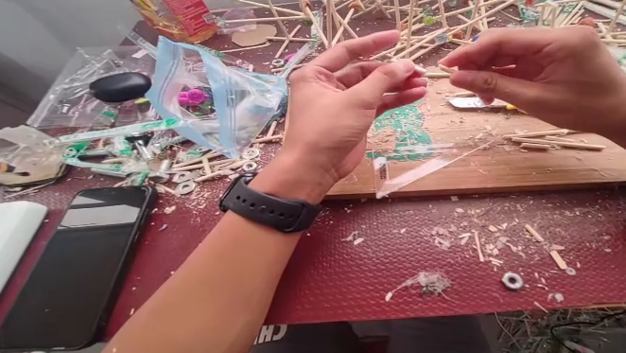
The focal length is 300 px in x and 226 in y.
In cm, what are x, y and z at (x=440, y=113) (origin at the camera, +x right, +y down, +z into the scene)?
(13.0, -8.5, 27.9)

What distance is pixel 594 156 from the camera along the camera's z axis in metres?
0.216

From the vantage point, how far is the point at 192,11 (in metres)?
0.434

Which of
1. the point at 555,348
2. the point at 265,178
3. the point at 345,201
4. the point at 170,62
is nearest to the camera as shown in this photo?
the point at 265,178

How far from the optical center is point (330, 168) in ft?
0.661

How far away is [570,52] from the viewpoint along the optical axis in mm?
142

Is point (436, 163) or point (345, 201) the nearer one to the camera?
point (436, 163)

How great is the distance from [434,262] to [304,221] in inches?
4.45

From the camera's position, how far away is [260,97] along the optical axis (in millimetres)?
328

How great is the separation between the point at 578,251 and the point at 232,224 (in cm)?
25.2

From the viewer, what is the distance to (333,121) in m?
0.185

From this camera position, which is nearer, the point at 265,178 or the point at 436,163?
the point at 265,178

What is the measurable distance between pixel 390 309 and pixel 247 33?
511mm

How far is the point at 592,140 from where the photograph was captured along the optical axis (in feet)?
0.728

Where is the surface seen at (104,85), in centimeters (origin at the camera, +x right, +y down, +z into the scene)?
(-23.7, -14.3, 39.3)

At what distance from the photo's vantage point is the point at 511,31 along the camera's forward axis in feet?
0.516

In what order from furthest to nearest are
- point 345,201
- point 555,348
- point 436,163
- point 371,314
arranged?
point 555,348 > point 345,201 > point 436,163 > point 371,314

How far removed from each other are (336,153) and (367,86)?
0.061 metres

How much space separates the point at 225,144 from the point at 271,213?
0.499ft

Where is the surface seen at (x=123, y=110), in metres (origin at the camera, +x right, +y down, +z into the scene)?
(-0.235, -0.115, 0.430)

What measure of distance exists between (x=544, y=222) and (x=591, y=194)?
5.8 centimetres

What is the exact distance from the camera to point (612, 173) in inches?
8.07
